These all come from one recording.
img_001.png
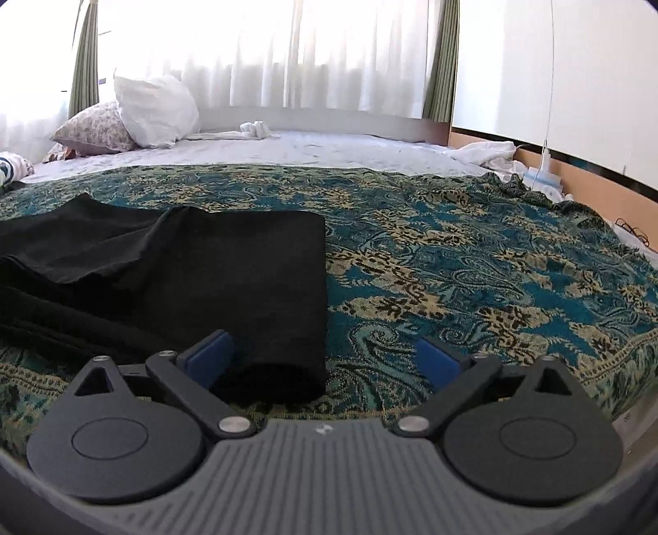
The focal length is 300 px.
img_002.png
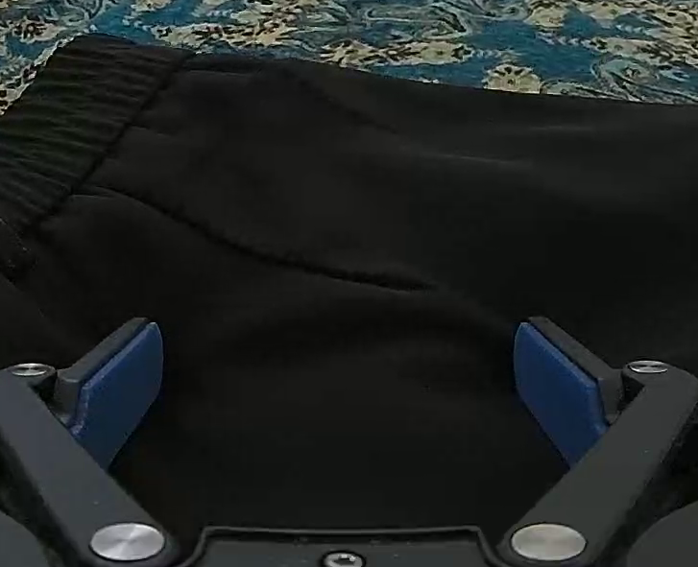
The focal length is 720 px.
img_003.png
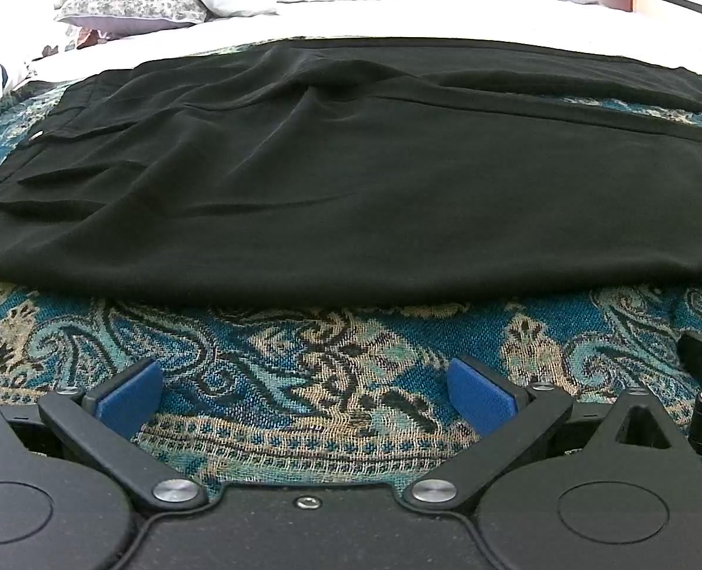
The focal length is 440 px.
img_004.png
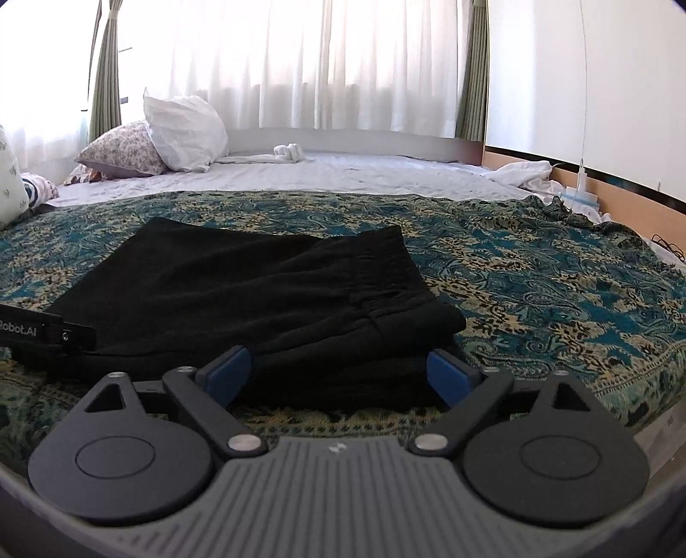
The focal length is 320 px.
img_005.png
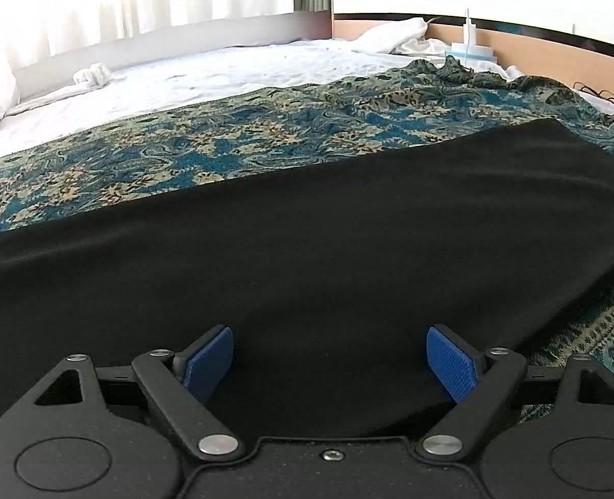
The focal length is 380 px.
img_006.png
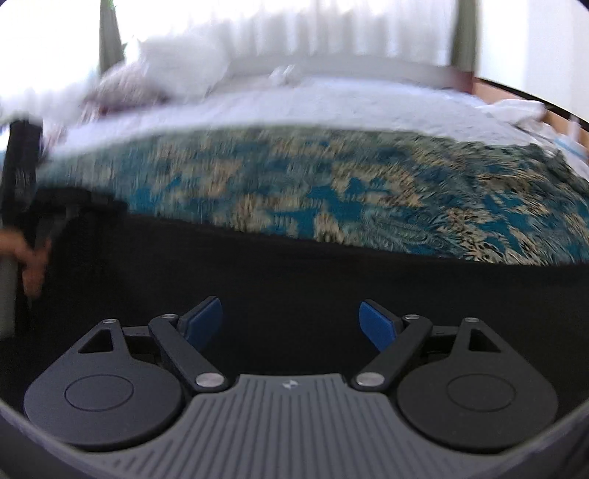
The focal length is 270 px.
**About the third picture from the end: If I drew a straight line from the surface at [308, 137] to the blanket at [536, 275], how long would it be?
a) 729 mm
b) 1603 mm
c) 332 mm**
b) 1603 mm

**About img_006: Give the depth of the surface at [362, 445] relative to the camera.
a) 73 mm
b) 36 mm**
b) 36 mm

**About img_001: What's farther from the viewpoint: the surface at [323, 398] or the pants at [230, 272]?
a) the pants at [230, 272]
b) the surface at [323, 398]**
a) the pants at [230, 272]

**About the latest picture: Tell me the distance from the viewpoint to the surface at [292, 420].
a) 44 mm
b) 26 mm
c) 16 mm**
a) 44 mm

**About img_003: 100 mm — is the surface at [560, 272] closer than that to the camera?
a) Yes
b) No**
b) No

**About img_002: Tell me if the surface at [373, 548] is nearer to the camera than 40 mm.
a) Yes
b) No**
b) No

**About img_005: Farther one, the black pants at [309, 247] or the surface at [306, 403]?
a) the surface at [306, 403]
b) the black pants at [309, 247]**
b) the black pants at [309, 247]

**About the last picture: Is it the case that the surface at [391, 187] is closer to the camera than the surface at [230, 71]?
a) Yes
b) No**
a) Yes

